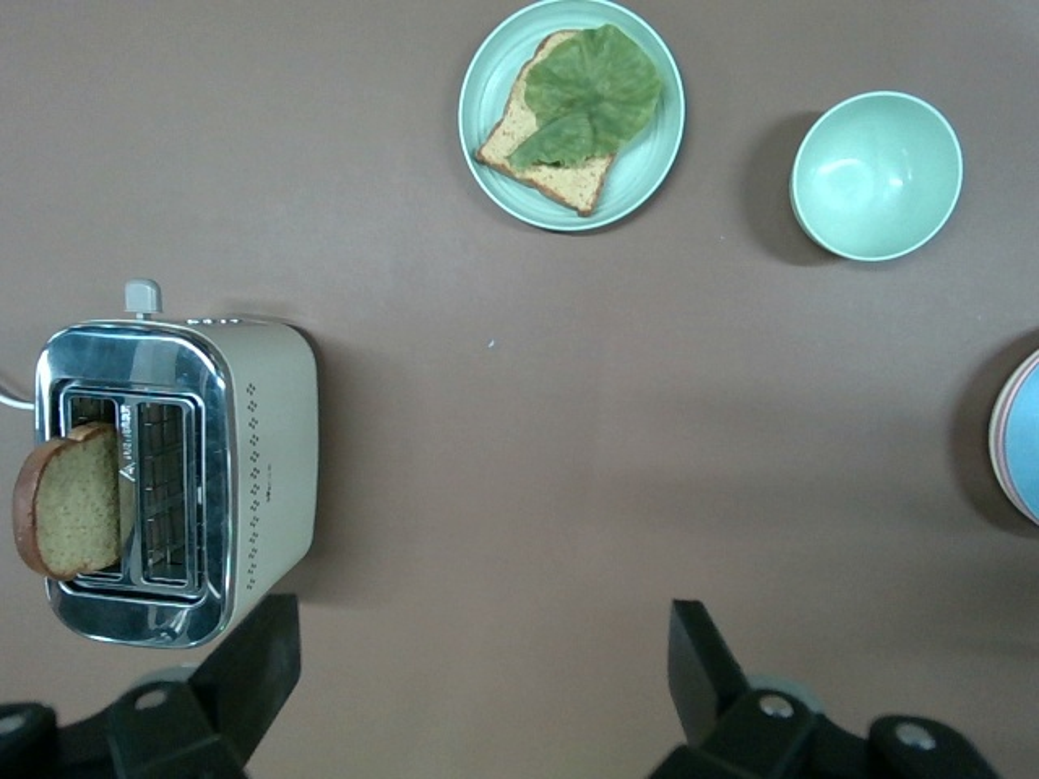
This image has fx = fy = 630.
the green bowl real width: 0.13 m
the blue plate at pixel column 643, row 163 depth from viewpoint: 0.57 m
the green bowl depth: 0.55 m
